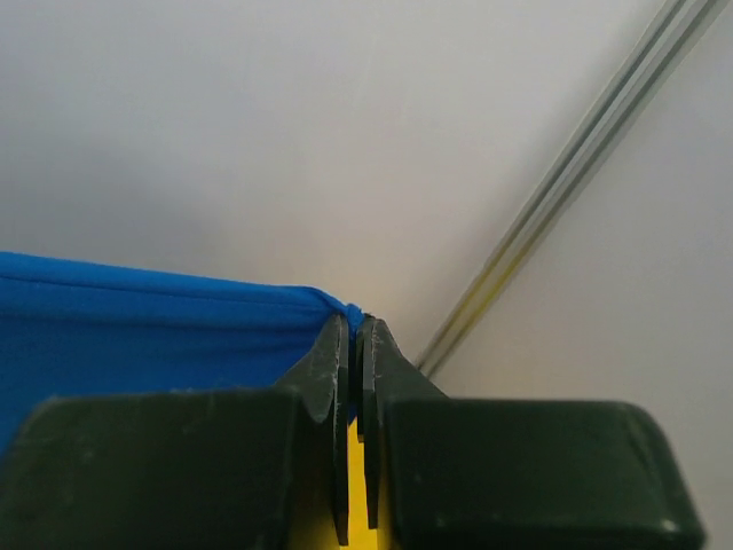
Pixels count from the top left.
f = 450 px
(1) What's the range from the camera to the spot at 176,201 in centimetres? Leave out the unit.
Solution: 46.8
(2) How far does the camera sit from the spot at 627,159 in centimetres? Leave out the unit.
Solution: 44.5
(3) Depth reading at the spot at 425,262 in centimetres? Leave out the unit.
Solution: 58.9
(4) Depth estimate for the spot at 320,64, please. Answer in centimetres. Leave out the unit.
Solution: 39.5
(5) What depth does the camera see the spot at 227,91 at in centimetres? Leave out the unit.
Solution: 39.8
(6) which is deeper the spot at 269,48 or the spot at 554,177
Solution: spot at 554,177
